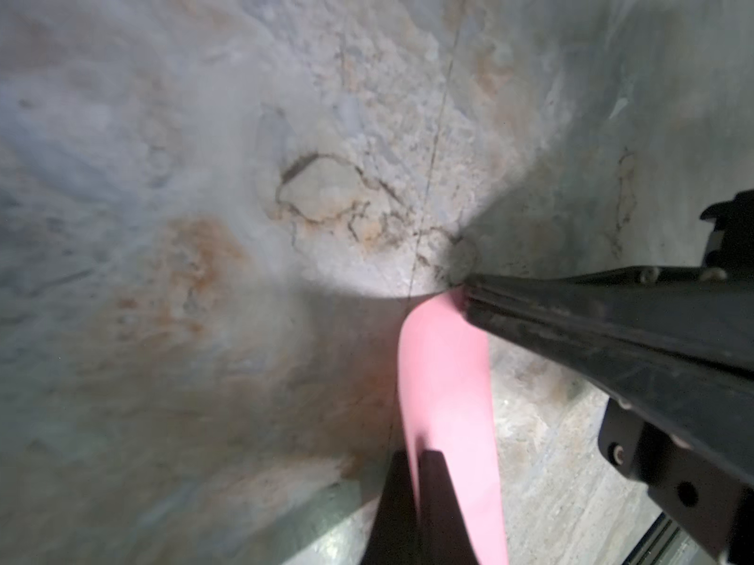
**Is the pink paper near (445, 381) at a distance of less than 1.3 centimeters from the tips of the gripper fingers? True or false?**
false

